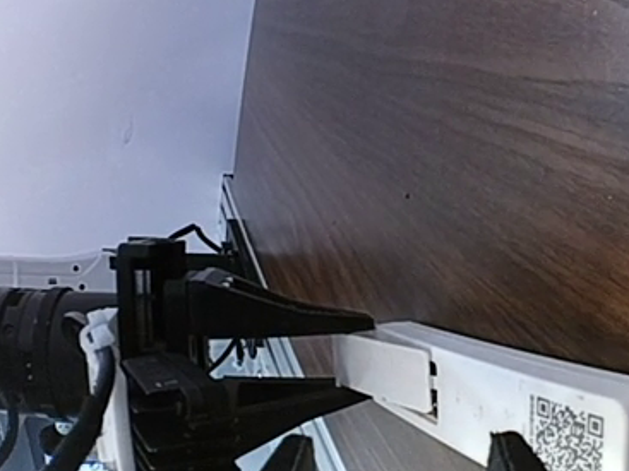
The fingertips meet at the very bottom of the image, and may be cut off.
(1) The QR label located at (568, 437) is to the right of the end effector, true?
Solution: yes
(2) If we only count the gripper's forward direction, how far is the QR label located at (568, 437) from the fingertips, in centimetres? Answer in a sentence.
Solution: Along where the gripper points, the separation between its tips and the QR label located at (568, 437) is 3 centimetres.
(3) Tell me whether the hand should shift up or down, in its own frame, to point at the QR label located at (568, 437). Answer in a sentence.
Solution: In the end effector's frame, pointing straight at the QR label located at (568, 437) requires the gripper to move down.
